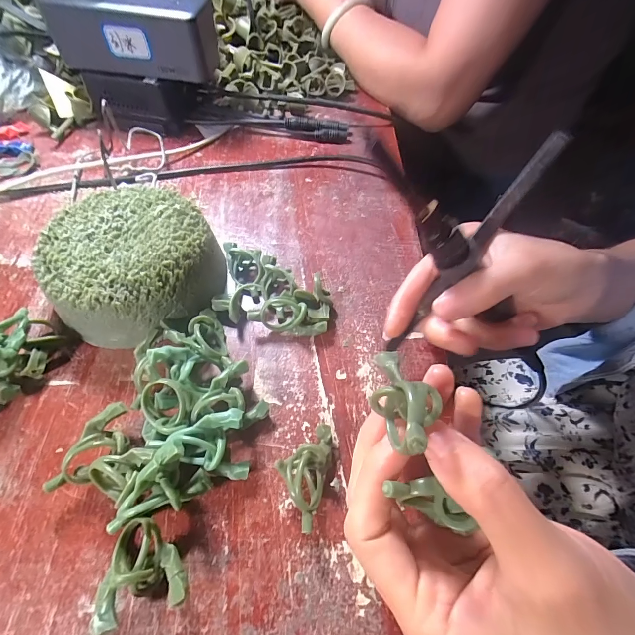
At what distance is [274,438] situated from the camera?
0.190 m

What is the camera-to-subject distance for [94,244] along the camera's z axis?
0.662 feet

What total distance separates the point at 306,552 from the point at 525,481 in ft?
0.712

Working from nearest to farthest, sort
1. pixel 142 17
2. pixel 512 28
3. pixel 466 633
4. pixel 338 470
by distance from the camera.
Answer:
pixel 466 633 < pixel 338 470 < pixel 142 17 < pixel 512 28

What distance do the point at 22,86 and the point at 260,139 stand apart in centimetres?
23.1

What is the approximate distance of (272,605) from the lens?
0.151 m

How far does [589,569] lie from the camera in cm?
9.4

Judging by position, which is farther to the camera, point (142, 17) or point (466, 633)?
point (142, 17)

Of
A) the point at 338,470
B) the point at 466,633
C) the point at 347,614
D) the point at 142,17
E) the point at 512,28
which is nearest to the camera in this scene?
the point at 466,633

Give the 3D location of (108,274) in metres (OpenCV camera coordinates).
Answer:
(-0.118, -0.025, 0.191)

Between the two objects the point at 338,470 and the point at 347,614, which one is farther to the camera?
the point at 338,470

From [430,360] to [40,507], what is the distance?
8.99 inches

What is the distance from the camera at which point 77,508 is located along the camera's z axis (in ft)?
0.547

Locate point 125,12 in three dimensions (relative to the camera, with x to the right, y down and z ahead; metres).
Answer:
(-0.151, -0.240, 0.264)

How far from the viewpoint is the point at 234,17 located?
1.229 ft

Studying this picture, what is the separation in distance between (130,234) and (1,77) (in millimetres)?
274

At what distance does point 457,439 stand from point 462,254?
0.094 metres

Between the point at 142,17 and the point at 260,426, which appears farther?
the point at 142,17

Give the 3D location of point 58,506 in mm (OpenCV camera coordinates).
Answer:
(-128, 94, 166)

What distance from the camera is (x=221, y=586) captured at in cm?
15.3

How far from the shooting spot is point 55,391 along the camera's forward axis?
0.198 m

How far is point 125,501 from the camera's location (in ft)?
0.492

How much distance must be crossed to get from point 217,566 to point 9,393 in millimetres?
146
